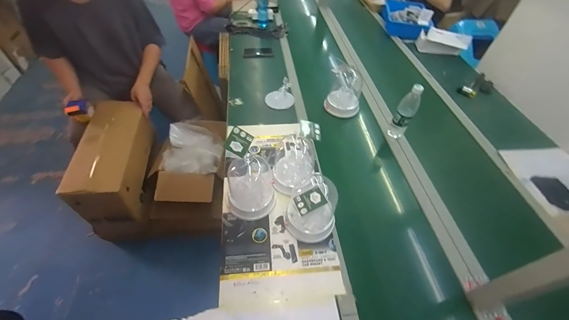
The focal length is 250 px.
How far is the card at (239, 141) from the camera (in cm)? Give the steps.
Edges: (243, 129), (230, 152)
Real span: about 7.2 cm
Span in the image = sqrt((243 - 230)^2 + (152 - 129)^2) = 26 px
Distance from the camera = focal length * real span / span in the image = 250 * 7.2 / 26 = 69.2 cm
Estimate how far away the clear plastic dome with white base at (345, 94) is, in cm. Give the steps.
Edges: (343, 63), (343, 118)
Real span: about 23.7 cm
Span in the image = 118 - 63 = 55 px
Distance from the camera = focal length * real span / span in the image = 250 * 23.7 / 55 = 107.7 cm
